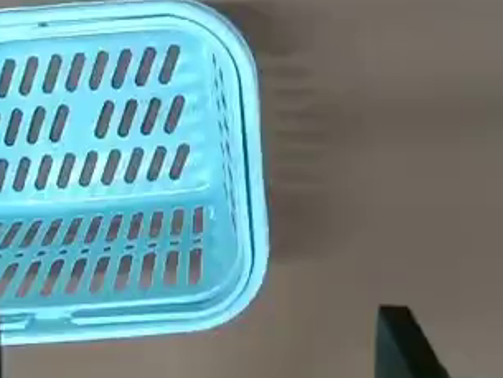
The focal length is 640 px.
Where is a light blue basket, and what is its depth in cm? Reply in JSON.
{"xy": [55, 164], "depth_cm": 61.6}
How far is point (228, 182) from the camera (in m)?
0.527
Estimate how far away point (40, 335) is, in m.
0.455
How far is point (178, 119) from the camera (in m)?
0.606
